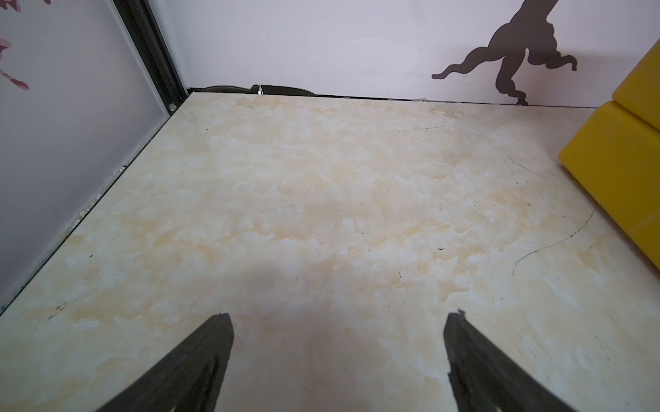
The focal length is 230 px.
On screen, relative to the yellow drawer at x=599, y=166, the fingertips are lower.
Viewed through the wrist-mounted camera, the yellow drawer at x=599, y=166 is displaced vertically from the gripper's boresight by 0.5 cm up.
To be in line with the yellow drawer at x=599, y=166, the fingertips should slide 28.2 cm to the right.
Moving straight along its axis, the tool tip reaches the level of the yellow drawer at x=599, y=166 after 16.9 cm.
